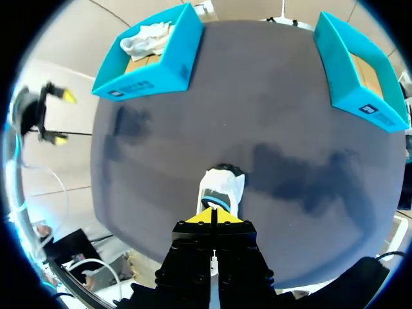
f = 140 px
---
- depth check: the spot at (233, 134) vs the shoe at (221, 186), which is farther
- The spot at (233, 134), by depth.
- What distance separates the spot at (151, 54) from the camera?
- Looks like 14.8 inches.
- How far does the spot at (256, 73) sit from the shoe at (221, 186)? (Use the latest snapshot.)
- Around 11.7 inches, point to point.
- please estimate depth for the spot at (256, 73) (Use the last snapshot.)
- Maybe 11.6 inches.
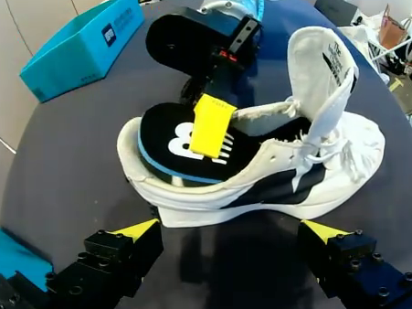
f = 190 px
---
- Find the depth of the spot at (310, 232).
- Approximately 3.4 inches.
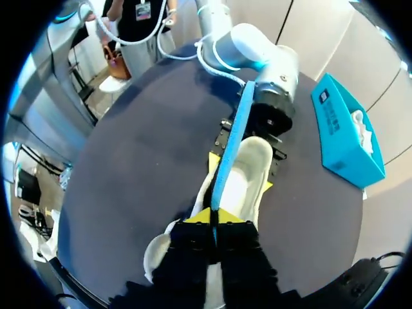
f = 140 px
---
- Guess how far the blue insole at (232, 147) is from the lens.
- That's 4.2 inches.
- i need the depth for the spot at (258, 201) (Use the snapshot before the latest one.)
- Looks like 6.0 inches.
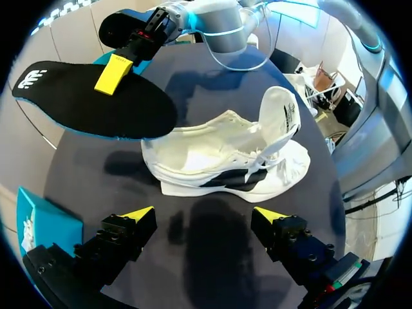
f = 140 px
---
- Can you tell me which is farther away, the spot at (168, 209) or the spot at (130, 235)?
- The more distant is the spot at (168, 209).
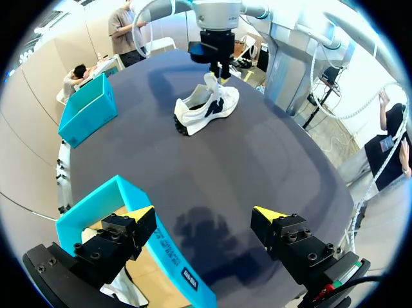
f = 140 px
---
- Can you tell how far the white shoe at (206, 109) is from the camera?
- 16.1 inches, roughly.
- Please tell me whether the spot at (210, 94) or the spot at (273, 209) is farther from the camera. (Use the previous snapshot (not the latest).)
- The spot at (210, 94) is deeper.
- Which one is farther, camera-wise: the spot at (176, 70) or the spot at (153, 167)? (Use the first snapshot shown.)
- It's the spot at (153, 167).
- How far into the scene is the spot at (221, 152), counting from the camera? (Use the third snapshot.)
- I'd say 8.6 inches.
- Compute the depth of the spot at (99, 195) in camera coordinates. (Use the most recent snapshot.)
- The depth is 9.1 inches.
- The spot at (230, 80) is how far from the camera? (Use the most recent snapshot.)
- 24.6 inches, roughly.
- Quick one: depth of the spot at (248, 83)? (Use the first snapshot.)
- The depth is 11.9 inches.
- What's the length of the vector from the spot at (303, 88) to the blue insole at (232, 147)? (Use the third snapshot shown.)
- Straight line: 23.5 inches.
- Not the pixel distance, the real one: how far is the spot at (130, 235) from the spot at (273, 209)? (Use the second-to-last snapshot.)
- Straight line: 9.1 inches.
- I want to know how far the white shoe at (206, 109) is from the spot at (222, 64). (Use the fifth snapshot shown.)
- They're about 6.0 inches apart.
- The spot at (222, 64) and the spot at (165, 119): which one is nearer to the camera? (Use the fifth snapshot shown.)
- It looks like the spot at (222, 64) is nearer.
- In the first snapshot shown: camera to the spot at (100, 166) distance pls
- 18.3 inches or so.
